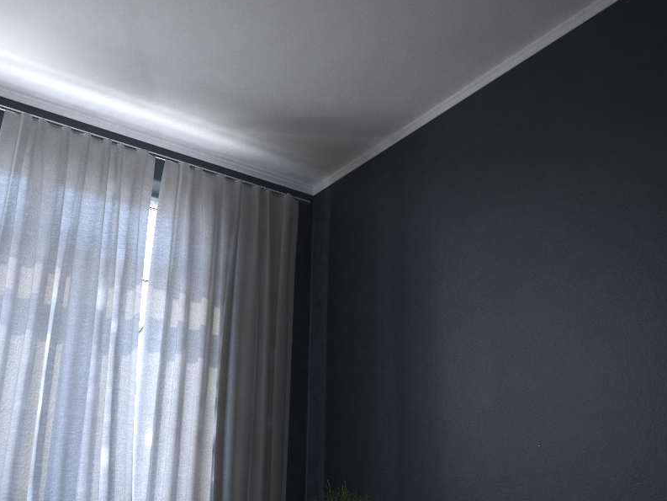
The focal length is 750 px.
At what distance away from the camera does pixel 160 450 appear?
3.78 m

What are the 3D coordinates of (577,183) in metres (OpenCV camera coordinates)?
(1.07, -0.29, 3.30)

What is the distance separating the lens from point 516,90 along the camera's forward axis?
3.76 metres

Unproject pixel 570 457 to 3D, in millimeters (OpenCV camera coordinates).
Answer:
(956, 834, 2988)

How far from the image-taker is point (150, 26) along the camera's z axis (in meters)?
3.63

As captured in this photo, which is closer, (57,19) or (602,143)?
(602,143)

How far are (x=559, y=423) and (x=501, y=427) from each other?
0.32 meters

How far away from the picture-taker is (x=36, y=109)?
4.20 meters

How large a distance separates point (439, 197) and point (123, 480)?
2.19m

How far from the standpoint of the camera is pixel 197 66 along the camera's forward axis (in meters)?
3.92

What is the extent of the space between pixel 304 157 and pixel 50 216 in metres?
1.64

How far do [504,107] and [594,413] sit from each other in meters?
1.62

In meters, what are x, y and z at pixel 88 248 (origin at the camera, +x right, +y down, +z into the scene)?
(-1.29, -0.01, 3.93)

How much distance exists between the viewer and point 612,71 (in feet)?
10.8

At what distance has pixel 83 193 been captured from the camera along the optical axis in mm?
4015

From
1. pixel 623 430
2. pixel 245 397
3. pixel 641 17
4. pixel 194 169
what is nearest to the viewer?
pixel 623 430

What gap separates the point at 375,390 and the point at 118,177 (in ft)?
6.06

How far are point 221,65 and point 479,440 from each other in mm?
2275

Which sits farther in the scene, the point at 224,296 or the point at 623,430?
the point at 224,296

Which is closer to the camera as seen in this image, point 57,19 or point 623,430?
point 623,430

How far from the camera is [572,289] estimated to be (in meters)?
3.18

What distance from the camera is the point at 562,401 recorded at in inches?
122

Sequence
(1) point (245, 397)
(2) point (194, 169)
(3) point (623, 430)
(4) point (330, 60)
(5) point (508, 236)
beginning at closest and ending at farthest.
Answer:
(3) point (623, 430)
(5) point (508, 236)
(4) point (330, 60)
(1) point (245, 397)
(2) point (194, 169)
